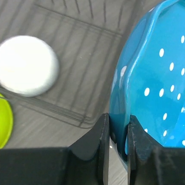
Of the spot at pixel (7, 65) and the spot at pixel (86, 139), the one in front from the camera's view is the spot at pixel (86, 139).
The camera sees the white bowl at (24, 71) at a depth of 33.3 cm.
The spot at pixel (102, 35) sits 42.5 cm from the camera.
From the viewpoint of this photo, the spot at pixel (158, 49) is 16.0 cm away.
The camera's distance to the spot at pixel (165, 10) comes out to 15.0 cm.
The extra depth of the spot at pixel (29, 76) over the spot at pixel (140, 91) is 18.0 cm.
The actual distance between the white bowl at (24, 71) and the spot at pixel (165, 10) is close to 25.5 cm.
